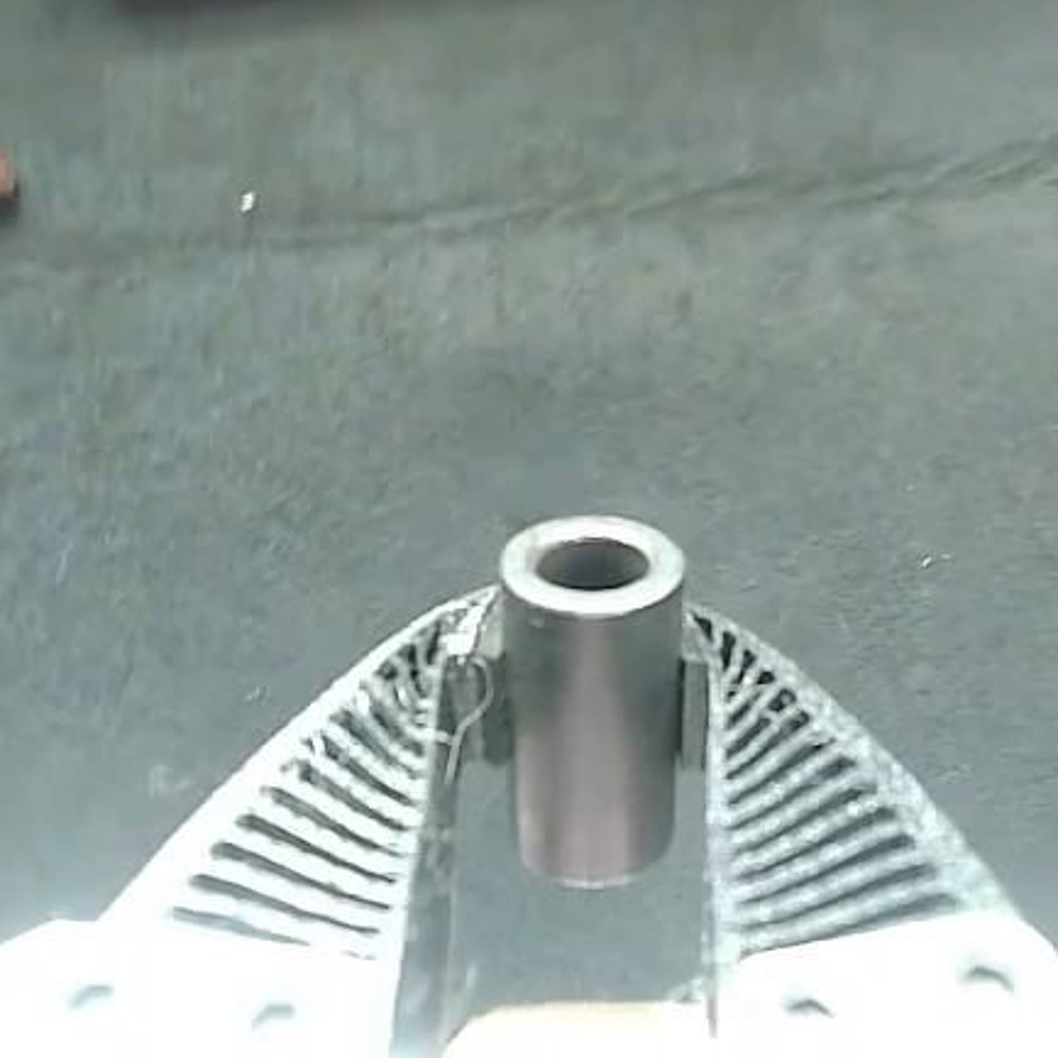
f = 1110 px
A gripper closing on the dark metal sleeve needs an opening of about 20 millimetres.
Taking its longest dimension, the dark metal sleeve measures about 43 millimetres.
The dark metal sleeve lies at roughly 118 millimetres from the camera.
